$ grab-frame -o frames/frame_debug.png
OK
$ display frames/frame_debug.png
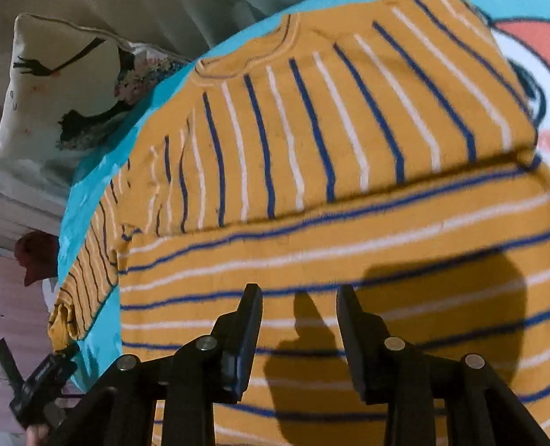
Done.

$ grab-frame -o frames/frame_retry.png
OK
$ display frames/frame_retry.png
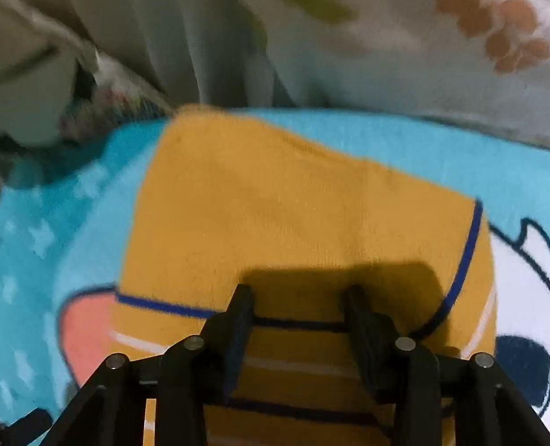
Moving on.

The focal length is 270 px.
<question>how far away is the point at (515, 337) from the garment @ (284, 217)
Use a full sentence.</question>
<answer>Between the garment @ (284, 217) and the point at (515, 337), the distance is 18.0 cm.</answer>
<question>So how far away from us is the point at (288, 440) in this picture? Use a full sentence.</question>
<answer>From the lens, the point at (288, 440) is about 9.4 cm away.</answer>
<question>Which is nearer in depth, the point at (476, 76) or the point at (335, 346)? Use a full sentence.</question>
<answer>Of the two, the point at (476, 76) and the point at (335, 346), the one nearest the camera is the point at (335, 346).</answer>
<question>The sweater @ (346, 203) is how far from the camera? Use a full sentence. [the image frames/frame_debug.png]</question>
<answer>Looking through the camera, the sweater @ (346, 203) is about 16.7 cm away.</answer>
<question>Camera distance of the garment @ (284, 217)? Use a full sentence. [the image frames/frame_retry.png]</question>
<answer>Looking through the camera, the garment @ (284, 217) is about 14.4 cm away.</answer>
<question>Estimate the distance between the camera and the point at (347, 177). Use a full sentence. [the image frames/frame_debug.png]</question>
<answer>The estimated depth of the point at (347, 177) from the camera is 16.2 cm.</answer>
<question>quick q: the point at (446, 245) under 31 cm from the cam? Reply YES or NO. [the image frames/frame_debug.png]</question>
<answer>YES</answer>
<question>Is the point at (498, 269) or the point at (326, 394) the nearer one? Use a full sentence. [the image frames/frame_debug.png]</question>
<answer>Looking at the point at (498, 269) and the point at (326, 394), the camera sits closer to the point at (498, 269).</answer>
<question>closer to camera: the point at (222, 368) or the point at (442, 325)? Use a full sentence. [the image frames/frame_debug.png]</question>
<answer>Of the point at (442, 325) and the point at (222, 368), the one nearer the lens is the point at (222, 368).</answer>
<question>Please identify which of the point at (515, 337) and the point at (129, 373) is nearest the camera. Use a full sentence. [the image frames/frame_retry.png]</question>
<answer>Of the point at (515, 337) and the point at (129, 373), the shallower in depth is the point at (129, 373).</answer>
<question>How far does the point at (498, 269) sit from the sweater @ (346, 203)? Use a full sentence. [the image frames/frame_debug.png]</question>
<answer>The sweater @ (346, 203) and the point at (498, 269) are 10.2 cm apart.</answer>
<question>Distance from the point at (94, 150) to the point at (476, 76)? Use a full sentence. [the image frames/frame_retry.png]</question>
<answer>The direct distance between the point at (476, 76) and the point at (94, 150) works out to 39.0 cm.</answer>
